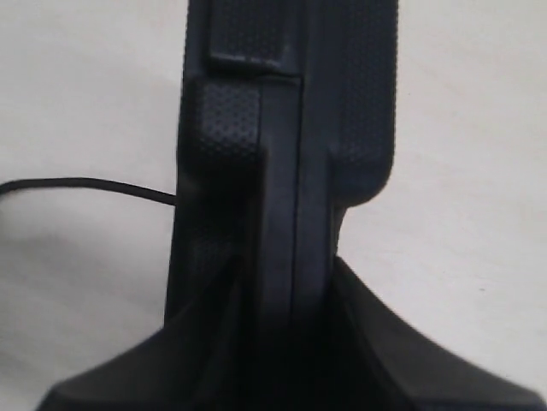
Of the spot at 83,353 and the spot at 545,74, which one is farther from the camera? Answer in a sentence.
Comparing how far the spot at 545,74 and the spot at 83,353 are from the camera, the farther is the spot at 545,74.
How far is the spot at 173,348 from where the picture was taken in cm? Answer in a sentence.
Looking through the camera, the spot at 173,348 is about 7.1cm away.
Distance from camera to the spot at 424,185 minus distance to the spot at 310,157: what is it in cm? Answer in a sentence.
The depth of the spot at 424,185 minus the depth of the spot at 310,157 comes out to 20.2cm.
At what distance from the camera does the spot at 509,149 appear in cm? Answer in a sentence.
The distance from the camera to the spot at 509,149 is 31.3cm.
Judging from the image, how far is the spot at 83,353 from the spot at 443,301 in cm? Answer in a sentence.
Measured in 3D, the distance from the spot at 83,353 to the spot at 443,301 is 24.1cm.
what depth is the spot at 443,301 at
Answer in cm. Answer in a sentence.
From the viewpoint of this photo, the spot at 443,301 is 29.2cm away.
